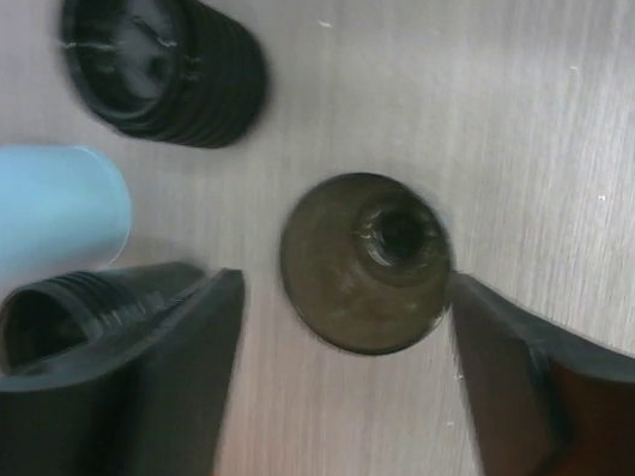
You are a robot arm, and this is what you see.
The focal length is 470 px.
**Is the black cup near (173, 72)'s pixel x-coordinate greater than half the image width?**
no

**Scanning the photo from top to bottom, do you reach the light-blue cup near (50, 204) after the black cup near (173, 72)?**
yes

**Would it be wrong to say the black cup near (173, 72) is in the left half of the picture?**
no

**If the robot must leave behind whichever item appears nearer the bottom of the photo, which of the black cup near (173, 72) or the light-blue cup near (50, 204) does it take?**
the black cup

